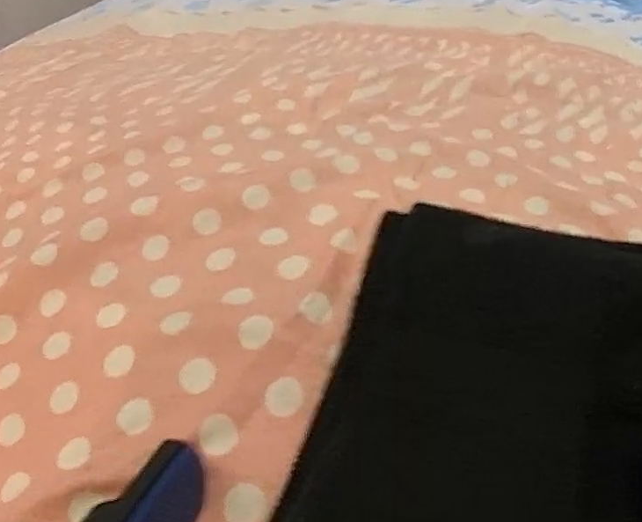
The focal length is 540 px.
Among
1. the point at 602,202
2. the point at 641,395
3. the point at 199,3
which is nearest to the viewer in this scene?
the point at 641,395

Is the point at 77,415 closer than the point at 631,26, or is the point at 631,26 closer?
the point at 77,415

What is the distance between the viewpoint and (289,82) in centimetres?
27.9

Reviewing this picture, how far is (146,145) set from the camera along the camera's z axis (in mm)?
231

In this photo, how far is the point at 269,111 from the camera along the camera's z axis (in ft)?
0.82

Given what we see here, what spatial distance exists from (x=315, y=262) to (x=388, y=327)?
42 millimetres

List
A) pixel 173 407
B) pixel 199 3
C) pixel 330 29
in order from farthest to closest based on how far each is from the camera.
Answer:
1. pixel 199 3
2. pixel 330 29
3. pixel 173 407

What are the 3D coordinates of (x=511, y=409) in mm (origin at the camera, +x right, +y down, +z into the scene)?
(39, 31, 103)

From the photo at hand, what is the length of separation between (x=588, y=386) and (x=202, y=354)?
3.66 inches

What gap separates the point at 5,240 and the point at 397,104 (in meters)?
0.18

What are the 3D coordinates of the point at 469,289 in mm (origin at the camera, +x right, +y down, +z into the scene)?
(34, 6, 123)

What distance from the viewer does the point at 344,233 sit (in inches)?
6.61

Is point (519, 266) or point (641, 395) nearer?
point (641, 395)

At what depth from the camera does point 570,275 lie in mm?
120

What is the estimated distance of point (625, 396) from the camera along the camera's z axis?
101 millimetres

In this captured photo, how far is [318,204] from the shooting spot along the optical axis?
0.18 meters

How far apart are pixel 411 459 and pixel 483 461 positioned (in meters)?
0.01

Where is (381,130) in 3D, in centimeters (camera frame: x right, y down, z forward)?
(2.4, -5.5, 22.5)

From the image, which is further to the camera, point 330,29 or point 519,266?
point 330,29

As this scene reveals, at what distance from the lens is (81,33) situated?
447 millimetres

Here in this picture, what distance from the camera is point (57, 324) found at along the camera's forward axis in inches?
5.79

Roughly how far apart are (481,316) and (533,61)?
0.24 metres

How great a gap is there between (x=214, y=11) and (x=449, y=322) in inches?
16.49
